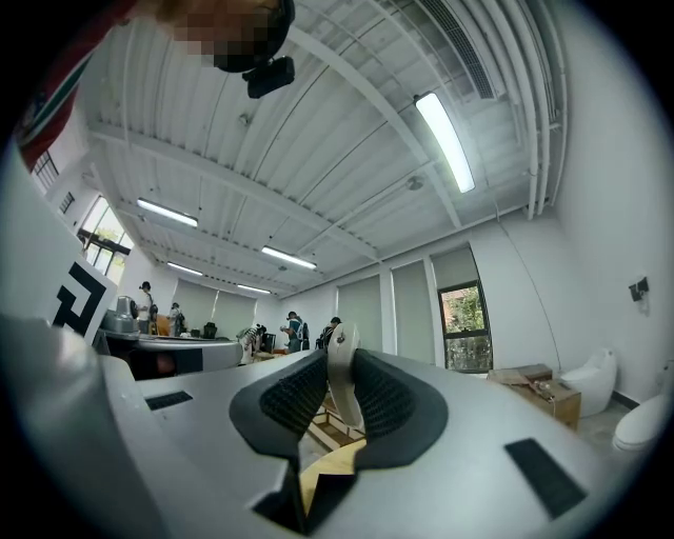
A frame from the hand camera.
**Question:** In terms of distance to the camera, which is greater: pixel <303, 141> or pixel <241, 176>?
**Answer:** Pixel <241, 176>

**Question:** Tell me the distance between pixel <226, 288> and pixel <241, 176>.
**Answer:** 5.09 m

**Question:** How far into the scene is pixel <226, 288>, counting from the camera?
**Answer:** 5.39 m

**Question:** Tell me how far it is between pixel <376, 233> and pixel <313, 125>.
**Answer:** 2.19 m

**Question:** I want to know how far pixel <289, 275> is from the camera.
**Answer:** 5.31 m

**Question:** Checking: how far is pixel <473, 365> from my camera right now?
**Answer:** 2.07 m

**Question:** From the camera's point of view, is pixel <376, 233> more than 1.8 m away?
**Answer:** Yep

